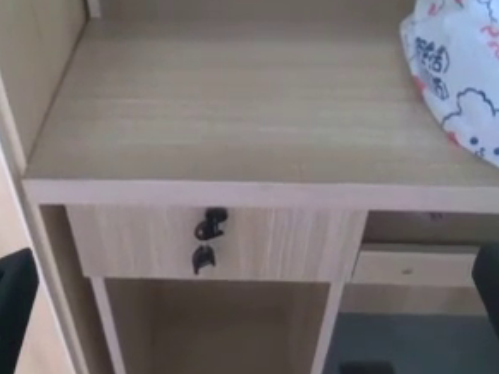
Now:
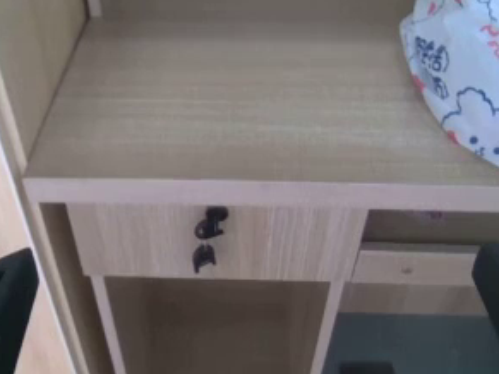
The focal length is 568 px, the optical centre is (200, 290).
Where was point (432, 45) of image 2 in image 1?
[433, 46]
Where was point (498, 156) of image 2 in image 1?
[498, 157]
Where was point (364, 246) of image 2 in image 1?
[364, 247]
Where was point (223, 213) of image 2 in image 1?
[223, 214]
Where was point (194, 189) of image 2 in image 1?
[194, 191]
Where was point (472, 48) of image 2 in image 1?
[472, 49]
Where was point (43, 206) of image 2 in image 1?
[43, 208]
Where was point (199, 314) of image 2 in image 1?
[200, 315]
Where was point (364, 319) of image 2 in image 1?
[365, 320]
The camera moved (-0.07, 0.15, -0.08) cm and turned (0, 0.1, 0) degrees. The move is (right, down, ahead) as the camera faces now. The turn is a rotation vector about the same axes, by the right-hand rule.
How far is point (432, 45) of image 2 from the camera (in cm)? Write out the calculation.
Match in image 1: (433, 46)
Lens distortion: small
Without the rotation = (433, 46) rotated by (0, -0.1, 0) degrees = (432, 46)
Shift in y = 46 - 45 = 1 px, too small to triangulate
Depth by eye ~ 55.7 cm
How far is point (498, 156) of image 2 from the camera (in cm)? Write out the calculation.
Match in image 1: (498, 157)
Lens distortion: small
Without the rotation = (498, 157) rotated by (0, -0.1, 0) degrees = (497, 157)
Shift in x = 497 - 498 = -1 px, too small to triangulate
Depth by eye ~ 51.8 cm
